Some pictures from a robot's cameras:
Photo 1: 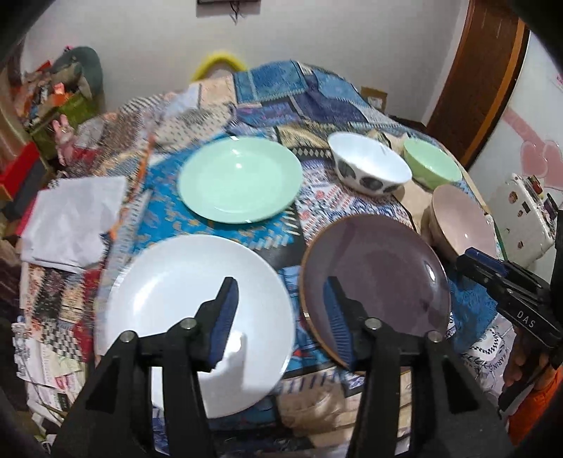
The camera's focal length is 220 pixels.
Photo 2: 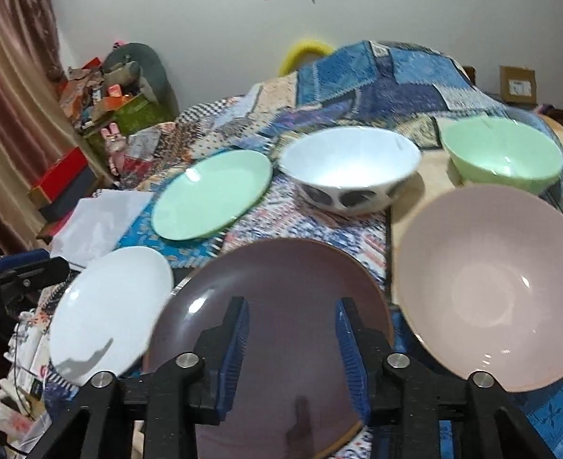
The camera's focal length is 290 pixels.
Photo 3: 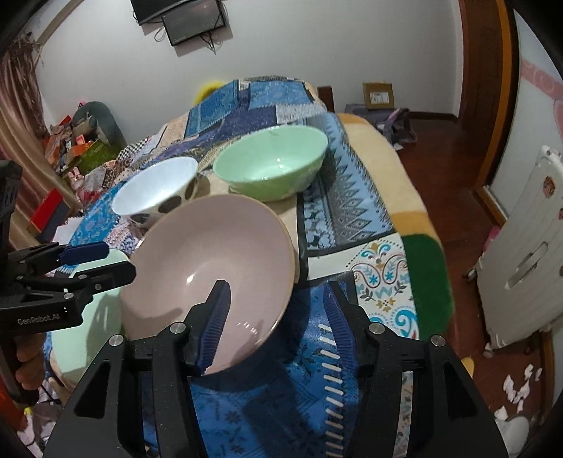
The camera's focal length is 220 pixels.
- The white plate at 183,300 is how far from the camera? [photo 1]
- about 0.193 metres
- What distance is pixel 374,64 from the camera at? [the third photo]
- about 1.079 metres
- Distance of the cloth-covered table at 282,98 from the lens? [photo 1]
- about 0.619 metres
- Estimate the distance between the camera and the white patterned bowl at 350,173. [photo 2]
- about 0.321 metres
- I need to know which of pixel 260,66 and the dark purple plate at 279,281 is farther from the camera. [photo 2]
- pixel 260,66
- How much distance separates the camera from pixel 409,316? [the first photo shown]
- about 0.187 metres
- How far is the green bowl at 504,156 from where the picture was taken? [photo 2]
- about 0.258 metres
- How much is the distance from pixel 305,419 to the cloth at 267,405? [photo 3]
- about 0.030 metres
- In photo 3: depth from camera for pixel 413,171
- about 1.038 metres
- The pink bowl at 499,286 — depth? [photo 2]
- about 0.170 metres
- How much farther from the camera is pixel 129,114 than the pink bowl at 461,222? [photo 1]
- about 0.362 metres
